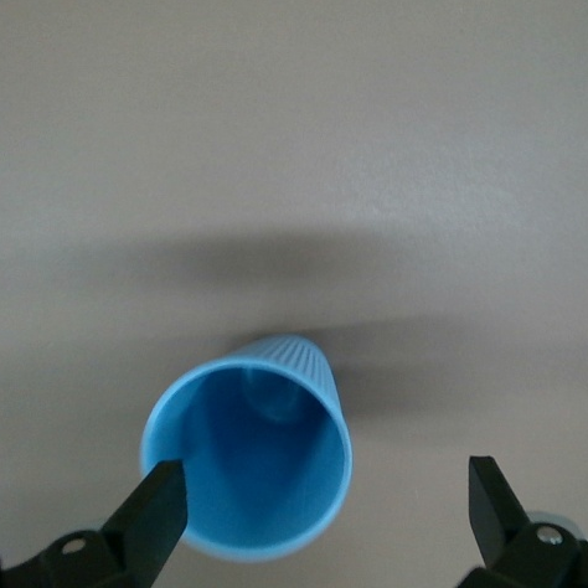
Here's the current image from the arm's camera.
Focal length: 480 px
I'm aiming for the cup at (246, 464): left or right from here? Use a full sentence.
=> Relative to my fingers, the cup at (246, 464) is on my left.
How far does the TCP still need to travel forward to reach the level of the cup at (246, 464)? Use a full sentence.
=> The forward distance from the fingertips along the gripper's axis to the cup at (246, 464) is 7.2 centimeters.
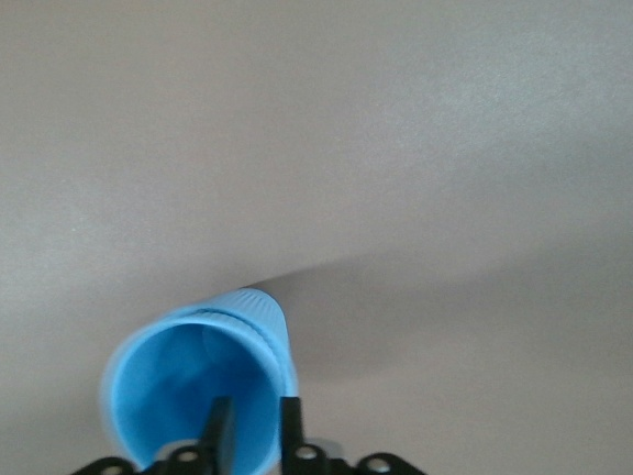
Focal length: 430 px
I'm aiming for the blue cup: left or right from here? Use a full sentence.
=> Relative to my fingers, the blue cup is on my left.
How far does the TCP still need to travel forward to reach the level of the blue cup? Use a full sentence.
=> The forward distance from the fingertips along the gripper's axis to the blue cup is 5.6 centimeters.
